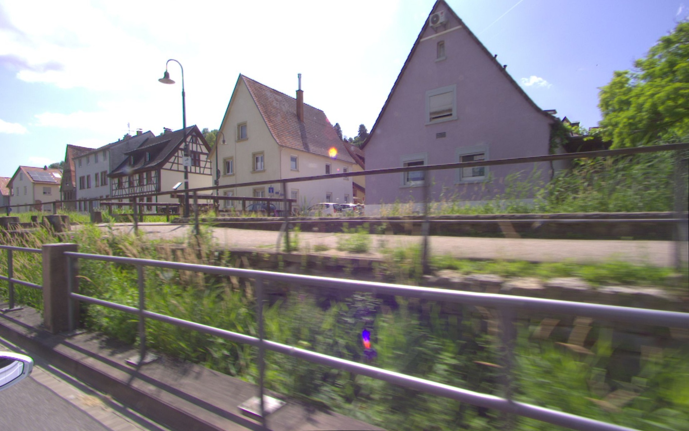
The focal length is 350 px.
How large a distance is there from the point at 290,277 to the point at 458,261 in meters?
2.13

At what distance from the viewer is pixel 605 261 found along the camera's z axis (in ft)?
10.3

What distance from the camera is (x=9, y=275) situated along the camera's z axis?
19.9 feet

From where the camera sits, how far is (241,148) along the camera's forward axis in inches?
1177

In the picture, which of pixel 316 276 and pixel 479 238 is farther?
pixel 479 238

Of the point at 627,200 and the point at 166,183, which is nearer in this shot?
the point at 627,200

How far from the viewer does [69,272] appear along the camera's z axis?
445 cm

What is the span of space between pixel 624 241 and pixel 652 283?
9.02ft

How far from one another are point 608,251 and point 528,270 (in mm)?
1367

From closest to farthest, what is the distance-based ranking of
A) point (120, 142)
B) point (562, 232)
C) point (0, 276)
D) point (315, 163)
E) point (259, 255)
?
point (259, 255) → point (562, 232) → point (0, 276) → point (315, 163) → point (120, 142)

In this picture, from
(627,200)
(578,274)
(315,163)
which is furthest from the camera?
(315,163)

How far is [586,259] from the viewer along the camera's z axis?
339 centimetres

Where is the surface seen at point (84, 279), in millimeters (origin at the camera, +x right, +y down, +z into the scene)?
(-3643, 775, 4917)

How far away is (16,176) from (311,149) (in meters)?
67.7

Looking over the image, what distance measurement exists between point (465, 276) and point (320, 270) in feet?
5.60

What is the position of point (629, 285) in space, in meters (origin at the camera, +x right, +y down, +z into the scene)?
(2.33, 0.50, 2.88)

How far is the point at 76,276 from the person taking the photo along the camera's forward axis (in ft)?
15.2

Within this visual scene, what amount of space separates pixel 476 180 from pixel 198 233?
13.2 meters

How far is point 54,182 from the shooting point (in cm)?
6415

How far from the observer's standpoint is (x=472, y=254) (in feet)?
13.4

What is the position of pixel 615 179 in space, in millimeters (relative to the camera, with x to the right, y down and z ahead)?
(6163, -931, 8010)

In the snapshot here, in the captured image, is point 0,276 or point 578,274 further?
point 0,276

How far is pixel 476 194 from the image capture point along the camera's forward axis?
1578 cm
